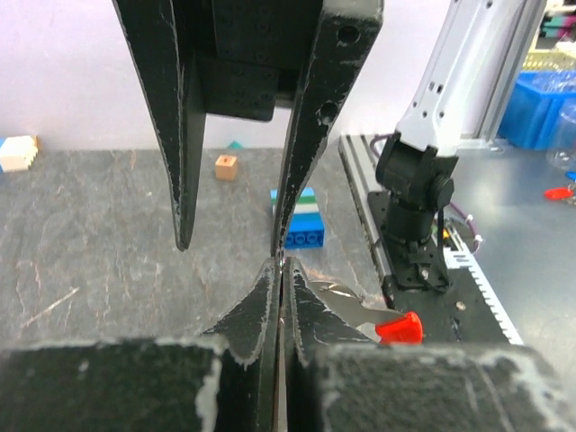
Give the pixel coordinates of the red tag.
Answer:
(400,327)

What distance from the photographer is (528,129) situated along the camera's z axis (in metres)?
0.72

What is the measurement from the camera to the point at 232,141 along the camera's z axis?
77.6cm

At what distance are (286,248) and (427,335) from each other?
0.672 feet

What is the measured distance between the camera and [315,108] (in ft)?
0.52

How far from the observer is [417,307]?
45.3 centimetres

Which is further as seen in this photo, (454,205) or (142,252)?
(454,205)

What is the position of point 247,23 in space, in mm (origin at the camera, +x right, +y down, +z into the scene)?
(-16, -76, 153)

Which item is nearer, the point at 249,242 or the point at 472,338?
the point at 472,338

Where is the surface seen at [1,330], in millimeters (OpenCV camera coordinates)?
(-311, 125, 418)

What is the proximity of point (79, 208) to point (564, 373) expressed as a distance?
25.71 inches

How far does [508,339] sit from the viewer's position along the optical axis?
41.9cm

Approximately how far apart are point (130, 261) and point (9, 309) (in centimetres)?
14.0

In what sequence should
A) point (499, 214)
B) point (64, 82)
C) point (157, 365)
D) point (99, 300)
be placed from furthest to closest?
1. point (64, 82)
2. point (499, 214)
3. point (99, 300)
4. point (157, 365)

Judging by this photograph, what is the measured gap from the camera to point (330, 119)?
6.37 inches

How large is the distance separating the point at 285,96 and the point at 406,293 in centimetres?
34.3

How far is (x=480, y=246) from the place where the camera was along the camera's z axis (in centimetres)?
53.9

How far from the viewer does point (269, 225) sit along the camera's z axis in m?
0.57
